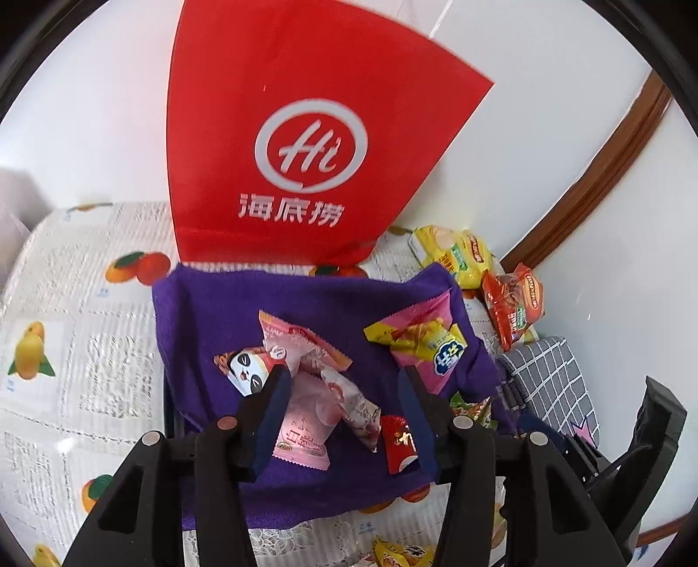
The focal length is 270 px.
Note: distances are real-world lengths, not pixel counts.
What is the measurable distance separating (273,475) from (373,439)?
8.5 centimetres

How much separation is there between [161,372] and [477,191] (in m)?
0.516

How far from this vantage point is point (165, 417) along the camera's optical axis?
146 millimetres

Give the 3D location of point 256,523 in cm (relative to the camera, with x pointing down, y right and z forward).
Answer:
(14.6, -5.8, 12.6)

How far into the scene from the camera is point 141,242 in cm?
24.7

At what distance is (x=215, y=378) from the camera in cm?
20.3

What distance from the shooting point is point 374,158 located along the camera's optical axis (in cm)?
19.3

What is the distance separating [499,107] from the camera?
25.2cm

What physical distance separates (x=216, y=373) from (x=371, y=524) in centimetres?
19.1

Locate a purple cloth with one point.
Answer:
(261, 305)

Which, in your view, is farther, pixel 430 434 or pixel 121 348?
pixel 121 348

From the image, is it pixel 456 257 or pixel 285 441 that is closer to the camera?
pixel 285 441

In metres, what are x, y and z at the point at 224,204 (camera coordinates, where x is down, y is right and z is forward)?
(-0.086, -0.103, 0.205)

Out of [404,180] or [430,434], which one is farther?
[404,180]

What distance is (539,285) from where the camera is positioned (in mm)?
413

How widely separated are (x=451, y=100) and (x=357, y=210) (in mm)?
135

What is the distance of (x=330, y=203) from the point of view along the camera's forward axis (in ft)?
0.752

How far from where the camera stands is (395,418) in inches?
9.06

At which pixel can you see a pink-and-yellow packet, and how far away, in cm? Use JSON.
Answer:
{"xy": [423, 345], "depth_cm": 24.9}

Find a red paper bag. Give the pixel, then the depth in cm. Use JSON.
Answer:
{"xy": [305, 153], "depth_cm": 17.7}

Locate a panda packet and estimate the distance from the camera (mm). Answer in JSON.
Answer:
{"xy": [244, 371], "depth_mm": 178}
